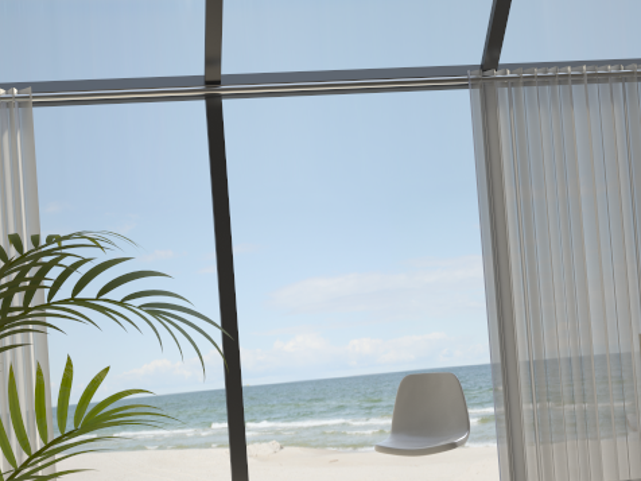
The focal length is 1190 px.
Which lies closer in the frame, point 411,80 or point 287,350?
point 411,80

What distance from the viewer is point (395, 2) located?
53.5ft

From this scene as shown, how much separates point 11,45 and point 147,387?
4.81 meters

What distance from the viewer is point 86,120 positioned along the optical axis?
51.6ft

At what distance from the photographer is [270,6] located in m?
16.3

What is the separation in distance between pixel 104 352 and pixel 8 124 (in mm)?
10395

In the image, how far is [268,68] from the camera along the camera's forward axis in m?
16.2

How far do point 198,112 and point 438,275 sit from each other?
3.89m

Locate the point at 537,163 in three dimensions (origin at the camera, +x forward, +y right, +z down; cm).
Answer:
(585, 106, -37)

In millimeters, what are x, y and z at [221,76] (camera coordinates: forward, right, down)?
(5743, -477, -788)

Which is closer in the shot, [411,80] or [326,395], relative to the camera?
[411,80]

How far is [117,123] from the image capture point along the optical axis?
1584cm

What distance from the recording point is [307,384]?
15929 mm

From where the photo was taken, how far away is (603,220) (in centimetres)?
589

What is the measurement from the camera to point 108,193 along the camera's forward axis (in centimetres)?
1573

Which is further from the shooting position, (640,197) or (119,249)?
(119,249)

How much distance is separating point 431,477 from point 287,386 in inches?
89.8

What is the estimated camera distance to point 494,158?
583 cm

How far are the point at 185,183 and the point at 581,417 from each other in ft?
35.2

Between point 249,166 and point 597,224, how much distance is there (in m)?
10.5

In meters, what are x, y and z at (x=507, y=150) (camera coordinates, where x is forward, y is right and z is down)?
(5.84, 0.91, -0.44)
